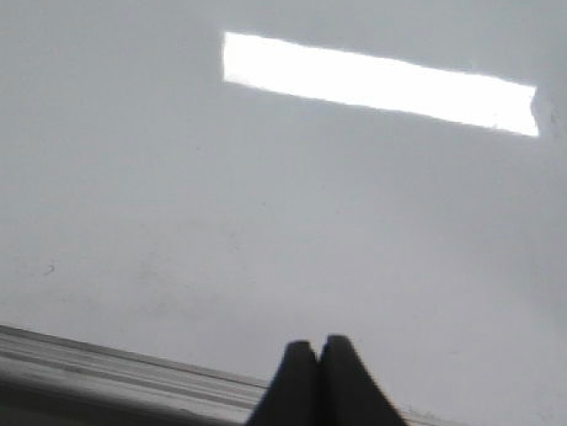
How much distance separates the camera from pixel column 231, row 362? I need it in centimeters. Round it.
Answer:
The camera is 24cm from pixel column 231, row 362.
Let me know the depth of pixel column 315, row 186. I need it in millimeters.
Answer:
Pixel column 315, row 186 sits about 258mm away.
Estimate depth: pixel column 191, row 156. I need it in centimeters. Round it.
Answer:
I'd say 26cm.
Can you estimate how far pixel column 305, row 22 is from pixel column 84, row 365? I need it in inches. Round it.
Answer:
Looks like 7in.
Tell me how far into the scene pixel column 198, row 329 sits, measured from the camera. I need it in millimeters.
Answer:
244mm from the camera.
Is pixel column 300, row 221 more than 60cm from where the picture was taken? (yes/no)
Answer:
No.
